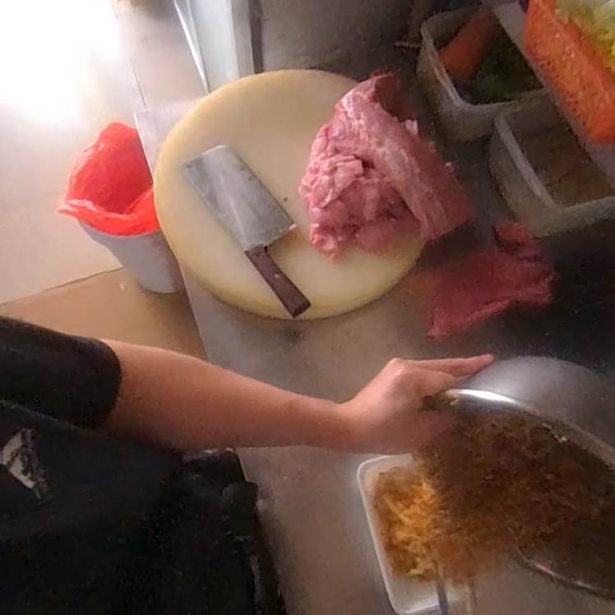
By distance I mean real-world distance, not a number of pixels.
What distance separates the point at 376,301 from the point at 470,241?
16.6cm

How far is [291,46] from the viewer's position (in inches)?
35.14

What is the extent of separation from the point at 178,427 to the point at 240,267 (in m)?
0.29

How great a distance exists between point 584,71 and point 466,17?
1.106 ft

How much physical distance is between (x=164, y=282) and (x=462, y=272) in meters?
1.07

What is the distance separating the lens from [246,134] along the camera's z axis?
2.594 ft

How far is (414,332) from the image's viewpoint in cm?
66.2

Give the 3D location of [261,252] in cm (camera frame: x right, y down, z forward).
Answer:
(-6.2, -7.4, 64.4)

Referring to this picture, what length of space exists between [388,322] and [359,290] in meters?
0.07

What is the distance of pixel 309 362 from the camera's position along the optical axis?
0.68m

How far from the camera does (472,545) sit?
468mm

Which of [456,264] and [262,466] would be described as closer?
[262,466]

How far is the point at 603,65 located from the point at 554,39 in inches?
2.25

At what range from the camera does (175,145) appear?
0.72m

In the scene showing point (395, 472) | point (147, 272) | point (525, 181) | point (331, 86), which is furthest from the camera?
point (147, 272)

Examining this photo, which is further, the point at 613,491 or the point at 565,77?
the point at 565,77

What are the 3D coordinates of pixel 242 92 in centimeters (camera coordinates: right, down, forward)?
(-10.3, -34.2, 75.7)

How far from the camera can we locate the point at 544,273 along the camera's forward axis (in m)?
0.68

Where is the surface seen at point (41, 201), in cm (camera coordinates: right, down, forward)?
(-95.0, -38.0, 170.0)

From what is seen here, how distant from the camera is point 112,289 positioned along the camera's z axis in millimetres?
1509

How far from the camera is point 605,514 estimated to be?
44.7 centimetres

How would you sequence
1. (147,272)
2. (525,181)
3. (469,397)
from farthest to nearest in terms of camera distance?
(147,272)
(525,181)
(469,397)
